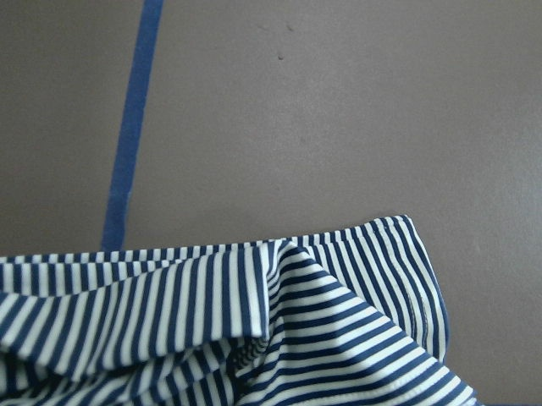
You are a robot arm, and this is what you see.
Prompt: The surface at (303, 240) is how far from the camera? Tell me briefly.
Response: Relative to the camera, the surface at (303, 240) sits at a depth of 20.0 cm.

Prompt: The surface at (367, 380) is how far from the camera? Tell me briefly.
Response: Relative to the camera, the surface at (367, 380) sits at a depth of 15.7 cm.

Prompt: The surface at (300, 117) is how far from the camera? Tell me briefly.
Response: Relative to the camera, the surface at (300, 117) sits at a depth of 22.1 cm.

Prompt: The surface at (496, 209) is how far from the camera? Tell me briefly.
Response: Relative to the camera, the surface at (496, 209) sits at a depth of 24.3 cm.

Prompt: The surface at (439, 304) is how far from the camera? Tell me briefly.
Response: Relative to the camera, the surface at (439, 304) sits at a depth of 21.1 cm.

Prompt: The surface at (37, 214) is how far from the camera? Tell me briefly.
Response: Relative to the camera, the surface at (37, 214) sits at a depth of 17.5 cm.

